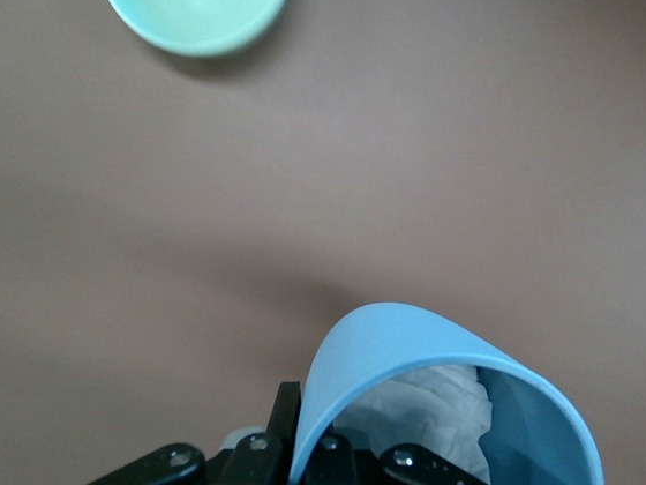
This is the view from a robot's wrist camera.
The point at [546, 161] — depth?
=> 379mm.
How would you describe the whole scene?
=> A black gripper at the bottom edge is at the rim of a light-blue cup with crumpled white material inside. Part of a mint-green dish shows at the top left. The surface behind them is plain and brownish-grey, with soft shadows across it.
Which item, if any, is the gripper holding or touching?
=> A light-blue cup
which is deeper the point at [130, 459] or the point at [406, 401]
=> The point at [130, 459].
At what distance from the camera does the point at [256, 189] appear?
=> 380mm.
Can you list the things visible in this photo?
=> Blue cup, crumpled white material, mint-green dish, black gripper
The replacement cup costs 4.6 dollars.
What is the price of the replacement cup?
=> 4.6 dollars
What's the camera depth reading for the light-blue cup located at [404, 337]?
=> 131mm.
